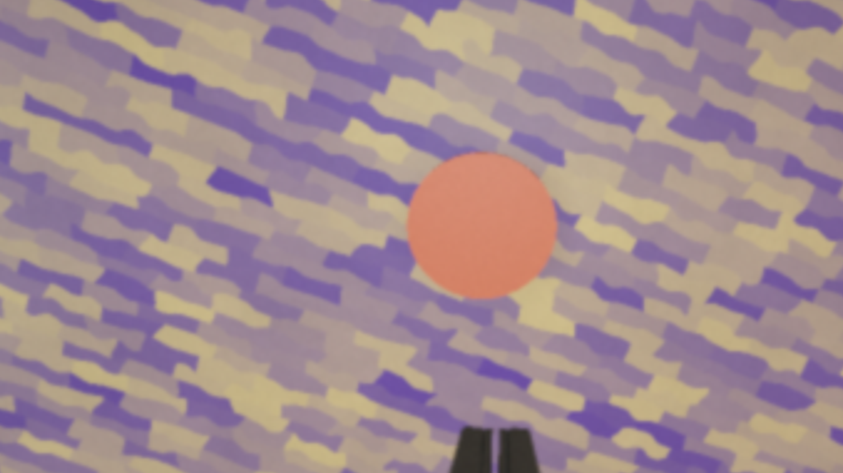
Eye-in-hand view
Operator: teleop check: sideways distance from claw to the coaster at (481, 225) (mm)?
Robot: Left: 12 mm
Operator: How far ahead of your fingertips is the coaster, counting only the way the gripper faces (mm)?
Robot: About 297 mm
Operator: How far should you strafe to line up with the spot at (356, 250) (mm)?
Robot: Left: 92 mm
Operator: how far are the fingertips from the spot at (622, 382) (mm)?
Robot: About 343 mm
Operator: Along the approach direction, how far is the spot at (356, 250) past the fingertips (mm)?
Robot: About 300 mm
